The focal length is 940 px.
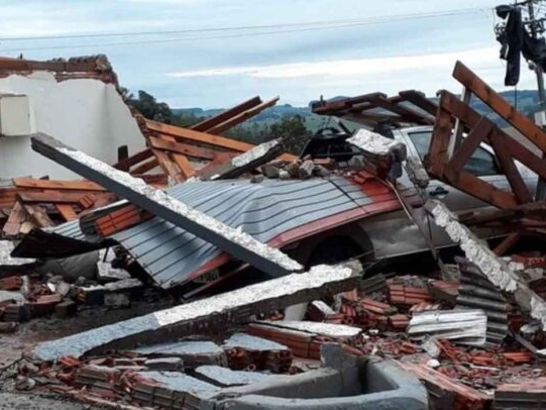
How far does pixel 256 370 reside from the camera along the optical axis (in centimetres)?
787

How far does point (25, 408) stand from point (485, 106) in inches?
261

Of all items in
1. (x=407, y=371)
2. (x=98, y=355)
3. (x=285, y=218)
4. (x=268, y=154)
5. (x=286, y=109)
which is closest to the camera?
(x=407, y=371)

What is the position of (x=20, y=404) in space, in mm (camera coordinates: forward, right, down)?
(7190, -1930, 1524)

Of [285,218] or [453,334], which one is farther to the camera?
[285,218]

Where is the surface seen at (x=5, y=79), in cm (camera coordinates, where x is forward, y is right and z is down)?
(2007, -571, -268)

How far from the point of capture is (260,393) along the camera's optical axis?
17.9 feet

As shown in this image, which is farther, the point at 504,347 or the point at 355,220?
the point at 355,220

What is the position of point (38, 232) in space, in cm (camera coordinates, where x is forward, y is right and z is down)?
(1083, -270, 32)

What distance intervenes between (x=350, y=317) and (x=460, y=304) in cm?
108

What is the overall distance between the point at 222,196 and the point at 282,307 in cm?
258

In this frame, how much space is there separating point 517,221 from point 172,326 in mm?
4505

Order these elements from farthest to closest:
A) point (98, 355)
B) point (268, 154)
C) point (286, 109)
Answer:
point (286, 109), point (268, 154), point (98, 355)

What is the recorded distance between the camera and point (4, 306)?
11093mm

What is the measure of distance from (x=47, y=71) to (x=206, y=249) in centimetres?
1234

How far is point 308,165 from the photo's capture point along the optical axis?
463 inches

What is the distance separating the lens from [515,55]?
72.8 ft

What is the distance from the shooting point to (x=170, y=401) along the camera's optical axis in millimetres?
6813

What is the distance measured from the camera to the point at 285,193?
10.8 meters

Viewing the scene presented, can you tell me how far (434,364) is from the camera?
25.7ft

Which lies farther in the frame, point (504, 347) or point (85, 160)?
point (85, 160)

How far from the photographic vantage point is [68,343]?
810cm

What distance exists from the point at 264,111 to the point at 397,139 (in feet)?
23.0
